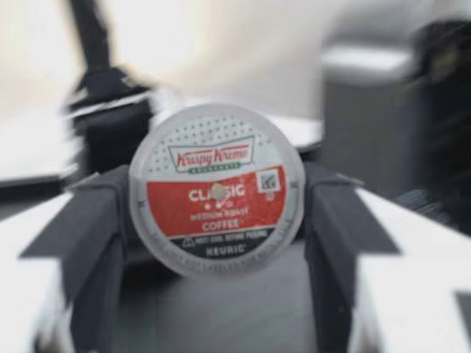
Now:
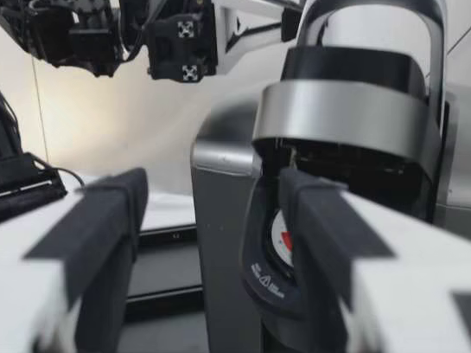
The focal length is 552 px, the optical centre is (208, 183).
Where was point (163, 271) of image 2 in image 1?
hidden
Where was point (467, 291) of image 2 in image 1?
on the gripper
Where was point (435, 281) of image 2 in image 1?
on the gripper
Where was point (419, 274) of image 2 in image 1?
on the gripper
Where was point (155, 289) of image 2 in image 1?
hidden
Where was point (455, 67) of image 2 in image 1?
out of view
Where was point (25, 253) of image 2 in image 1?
on the gripper
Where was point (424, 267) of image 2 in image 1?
on the gripper
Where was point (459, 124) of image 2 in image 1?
out of view
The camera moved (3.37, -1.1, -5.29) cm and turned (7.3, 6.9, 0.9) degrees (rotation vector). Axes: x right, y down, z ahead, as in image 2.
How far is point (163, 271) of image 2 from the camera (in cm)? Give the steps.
Match in image 1: hidden, so can't triangulate
Depth ≈ 72.8 cm
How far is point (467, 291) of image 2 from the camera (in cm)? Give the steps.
Match in image 1: it moves with the camera, so can't triangulate
Depth ≈ 6.4 cm
